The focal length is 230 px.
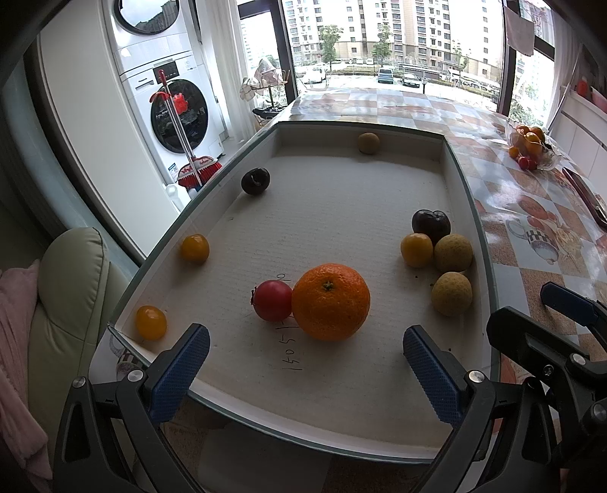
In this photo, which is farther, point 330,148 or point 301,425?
point 330,148

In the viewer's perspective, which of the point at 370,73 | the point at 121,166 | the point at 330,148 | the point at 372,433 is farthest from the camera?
the point at 370,73

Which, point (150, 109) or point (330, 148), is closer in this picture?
point (330, 148)

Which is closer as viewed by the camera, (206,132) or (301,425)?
(301,425)

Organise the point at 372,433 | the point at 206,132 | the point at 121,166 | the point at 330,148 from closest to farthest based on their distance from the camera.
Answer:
the point at 372,433
the point at 330,148
the point at 121,166
the point at 206,132

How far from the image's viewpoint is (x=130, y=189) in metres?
0.644

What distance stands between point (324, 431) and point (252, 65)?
1904mm

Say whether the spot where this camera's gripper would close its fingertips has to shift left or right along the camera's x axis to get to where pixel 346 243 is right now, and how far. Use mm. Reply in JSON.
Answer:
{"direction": "right", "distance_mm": 29}

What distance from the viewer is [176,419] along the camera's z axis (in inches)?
3.84

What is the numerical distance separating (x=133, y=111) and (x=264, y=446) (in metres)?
1.366

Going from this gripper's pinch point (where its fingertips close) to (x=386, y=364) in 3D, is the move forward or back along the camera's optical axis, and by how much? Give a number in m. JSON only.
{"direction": "back", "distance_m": 0.022}

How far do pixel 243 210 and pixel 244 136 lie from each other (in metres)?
1.805

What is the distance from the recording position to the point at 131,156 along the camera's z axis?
603 millimetres

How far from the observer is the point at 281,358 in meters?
0.118

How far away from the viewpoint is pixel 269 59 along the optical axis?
1.146m

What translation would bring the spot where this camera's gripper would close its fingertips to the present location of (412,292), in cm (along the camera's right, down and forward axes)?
(6.5, -1.4, 0.1)

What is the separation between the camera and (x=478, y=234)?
0.120m

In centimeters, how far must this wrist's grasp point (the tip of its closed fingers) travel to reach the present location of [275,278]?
3.6

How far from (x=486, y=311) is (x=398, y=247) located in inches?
3.03

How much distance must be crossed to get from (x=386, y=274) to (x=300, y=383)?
0.084 meters

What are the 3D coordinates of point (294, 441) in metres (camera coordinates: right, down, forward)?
(-0.004, 0.066, 0.067)

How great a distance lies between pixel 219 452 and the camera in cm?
8.6

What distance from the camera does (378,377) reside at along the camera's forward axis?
0.104m

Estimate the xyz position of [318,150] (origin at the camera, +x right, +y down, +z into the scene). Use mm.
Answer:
(16, -130, 259)

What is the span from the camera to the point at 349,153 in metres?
0.246

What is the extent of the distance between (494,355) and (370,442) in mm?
71

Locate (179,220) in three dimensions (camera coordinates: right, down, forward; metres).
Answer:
(-0.096, -0.030, 0.159)
